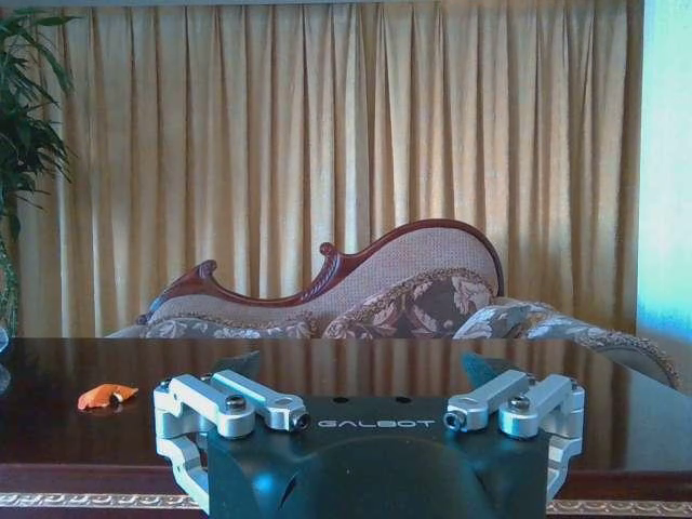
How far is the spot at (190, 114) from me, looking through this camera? Maybe 248cm.
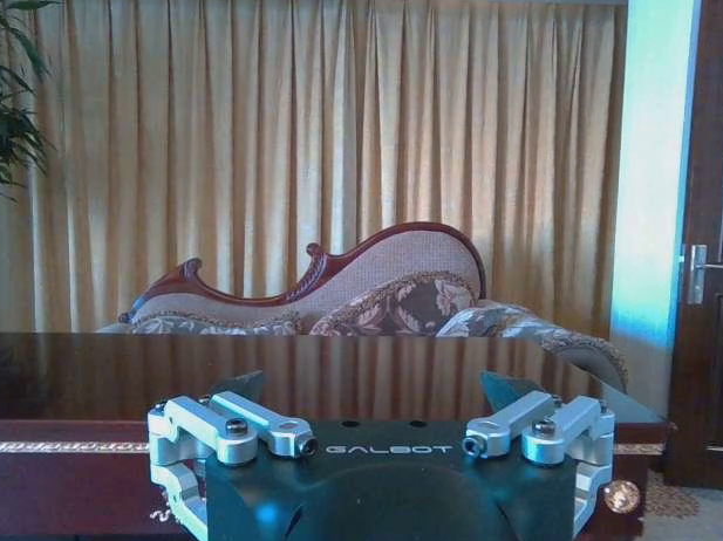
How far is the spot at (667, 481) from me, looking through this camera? Maybe 193cm.
